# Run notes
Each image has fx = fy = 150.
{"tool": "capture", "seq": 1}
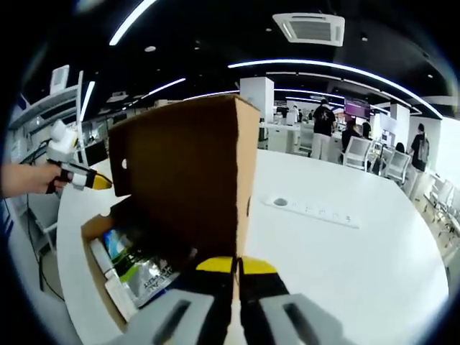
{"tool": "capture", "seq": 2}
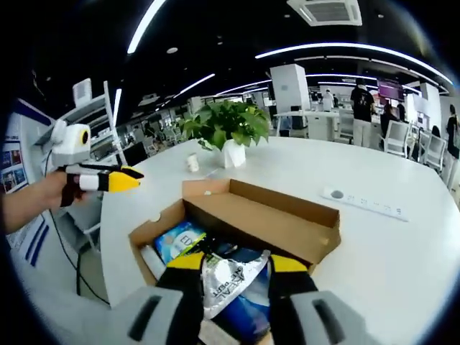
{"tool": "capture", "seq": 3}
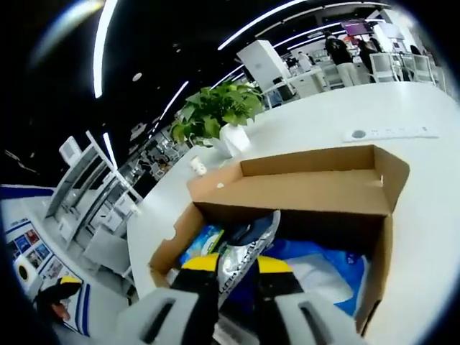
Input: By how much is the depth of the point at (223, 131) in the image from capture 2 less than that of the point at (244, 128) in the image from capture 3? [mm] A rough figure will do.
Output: 376 mm
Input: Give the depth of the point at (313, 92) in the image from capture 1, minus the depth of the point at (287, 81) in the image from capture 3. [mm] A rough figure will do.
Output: 2439 mm
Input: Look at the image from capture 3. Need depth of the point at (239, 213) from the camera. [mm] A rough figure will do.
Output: 193 mm
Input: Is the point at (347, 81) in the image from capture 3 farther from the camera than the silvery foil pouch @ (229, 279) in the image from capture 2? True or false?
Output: true
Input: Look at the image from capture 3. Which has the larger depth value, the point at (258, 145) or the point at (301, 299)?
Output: the point at (258, 145)
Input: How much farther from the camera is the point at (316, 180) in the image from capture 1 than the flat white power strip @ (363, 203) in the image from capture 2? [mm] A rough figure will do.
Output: 262 mm
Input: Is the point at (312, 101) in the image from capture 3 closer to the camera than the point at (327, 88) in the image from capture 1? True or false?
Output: true
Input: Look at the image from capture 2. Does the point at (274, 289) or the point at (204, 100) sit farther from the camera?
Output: the point at (204, 100)
